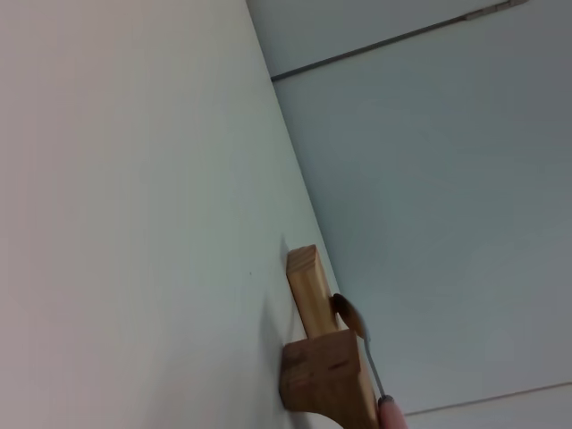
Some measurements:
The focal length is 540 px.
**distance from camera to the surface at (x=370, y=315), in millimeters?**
About 555 millimeters.

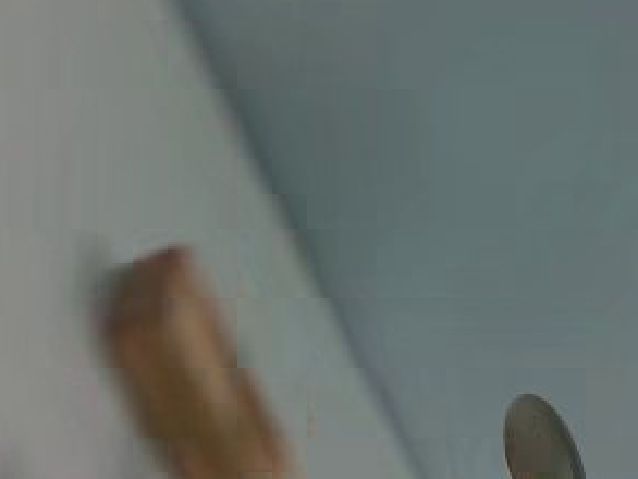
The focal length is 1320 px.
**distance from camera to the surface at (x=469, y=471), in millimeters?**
About 584 millimeters.

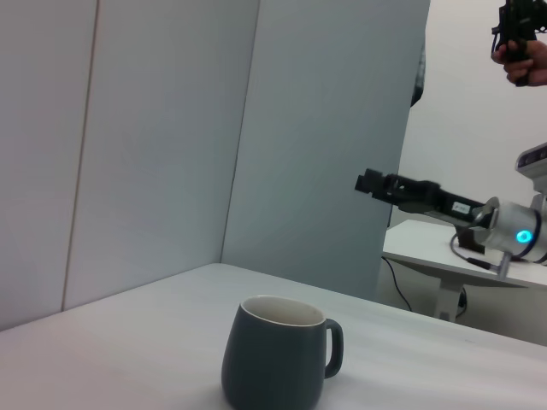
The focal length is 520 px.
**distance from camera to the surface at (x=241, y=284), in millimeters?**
About 850 millimeters.

